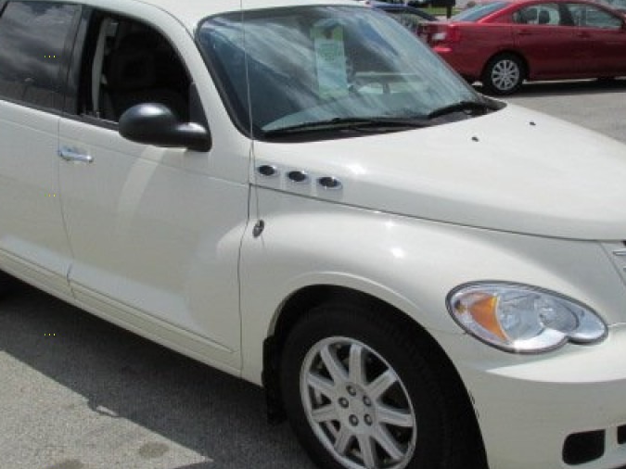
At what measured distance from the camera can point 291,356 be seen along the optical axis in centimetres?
301

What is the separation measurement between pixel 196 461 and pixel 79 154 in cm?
144

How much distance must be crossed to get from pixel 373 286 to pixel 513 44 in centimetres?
1167

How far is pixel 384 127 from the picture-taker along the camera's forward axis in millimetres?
3277

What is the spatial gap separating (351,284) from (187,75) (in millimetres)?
1239

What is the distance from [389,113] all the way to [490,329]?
1.22m

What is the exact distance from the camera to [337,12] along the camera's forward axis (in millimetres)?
3898

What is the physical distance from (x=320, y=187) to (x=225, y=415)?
125cm

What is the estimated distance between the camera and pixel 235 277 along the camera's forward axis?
3.10 metres

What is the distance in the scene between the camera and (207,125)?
322 centimetres

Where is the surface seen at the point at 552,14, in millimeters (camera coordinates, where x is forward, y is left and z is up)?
(13618, -3959, 3644)

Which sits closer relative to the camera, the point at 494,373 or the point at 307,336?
the point at 494,373

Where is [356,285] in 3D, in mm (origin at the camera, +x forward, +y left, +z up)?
(2694, -142, -167)

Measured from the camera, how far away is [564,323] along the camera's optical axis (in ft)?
8.27

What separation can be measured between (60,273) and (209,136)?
123 centimetres

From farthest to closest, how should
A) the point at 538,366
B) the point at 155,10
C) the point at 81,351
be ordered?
the point at 81,351 → the point at 155,10 → the point at 538,366

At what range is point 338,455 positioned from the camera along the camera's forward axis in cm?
300

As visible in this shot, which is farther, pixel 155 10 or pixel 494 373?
pixel 155 10

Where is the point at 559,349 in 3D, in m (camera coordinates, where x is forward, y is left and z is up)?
(2.48, -0.74, -0.35)

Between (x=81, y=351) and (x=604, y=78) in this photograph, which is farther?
(x=604, y=78)

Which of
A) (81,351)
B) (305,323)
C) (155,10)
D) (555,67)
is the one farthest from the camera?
(555,67)

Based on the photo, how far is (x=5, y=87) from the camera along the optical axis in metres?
4.23

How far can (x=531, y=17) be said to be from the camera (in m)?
13.5
